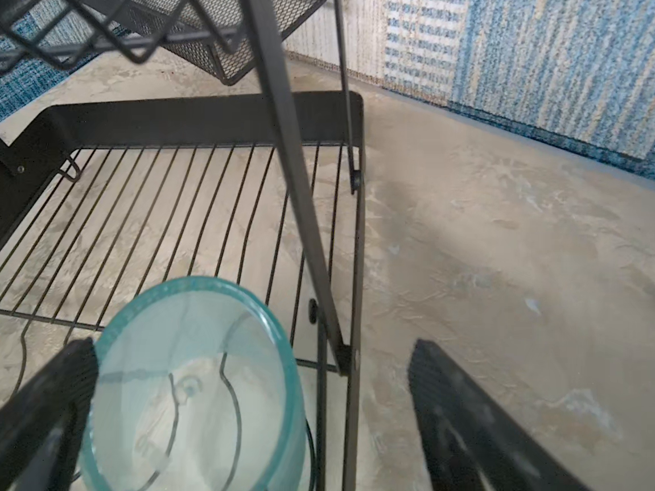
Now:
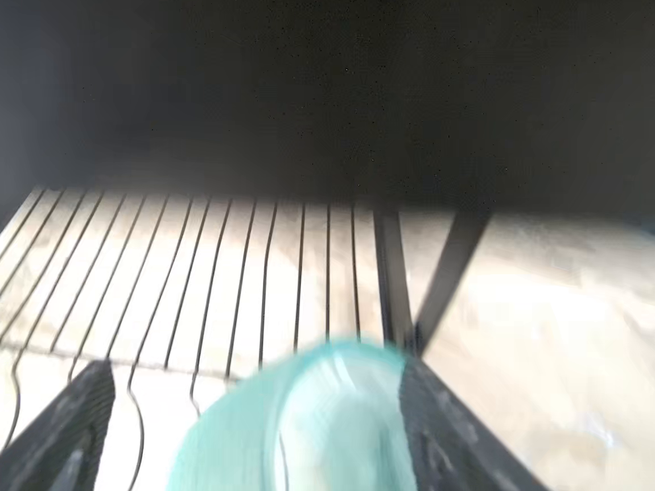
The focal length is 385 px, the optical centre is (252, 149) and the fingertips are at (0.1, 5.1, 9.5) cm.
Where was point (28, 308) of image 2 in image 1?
[39, 281]
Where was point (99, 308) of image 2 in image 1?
[98, 276]
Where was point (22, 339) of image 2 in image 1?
[32, 307]
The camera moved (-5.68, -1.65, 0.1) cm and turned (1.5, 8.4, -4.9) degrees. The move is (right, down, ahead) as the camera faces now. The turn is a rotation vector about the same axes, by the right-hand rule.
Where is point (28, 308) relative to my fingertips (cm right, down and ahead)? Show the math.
Match in image 1: (39, 281)
Lens distortion: small
With the camera's turn undone = (39, 281) rotated by (-1.5, -8.4, 4.9) degrees = (-57, 283)
Shift in x = -57 - 28 = -85 px
Pixels from centre = -57 - 252 = -309 px
Depth = (focal length * move right - pixels from centre * move ahead) / shift = (385 * (-5.68) - (-309) * 0.1) / (-85) = (-2186.8 - (-30.9)) / (-85) = -2155.9 / (-85) = 25.4 cm
Right of the camera ≈ -14.9 cm
Down from the camera ≈ 9.8 cm
From the fingertips = (right, down, depth) - fingertips = (-14.9, 9.8, 25.4) - (0.1, 5.1, 9.5) = (-15.0, 4.7, 15.9) cm
Between the fingers? no
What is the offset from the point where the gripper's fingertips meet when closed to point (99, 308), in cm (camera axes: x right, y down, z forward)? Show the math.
Match in image 1: (98, 276)
Lens distortion: small
With the camera's turn undone = (98, 276) rotated by (-1.5, -8.4, 4.9) degrees = (14, 280)
Shift in x = 14 - 99 = -85 px
Pixels from centre = 14 - 252 = -238 px
Depth = (focal length * move right - pixels from centre * move ahead) / shift = (385 * (-5.68) - (-238) * 0.1) / (-85) = (-2186.8 - (-23.8)) / (-85) = -2163 / (-85) = 25.4 cm
Right of the camera ≈ -10.2 cm
Down from the camera ≈ 9.8 cm
From the fingertips = (right, down, depth) - fingertips = (-10.2, 9.8, 25.4) - (0.1, 5.1, 9.5) = (-10.3, 4.7, 15.9) cm
Between the fingers? no
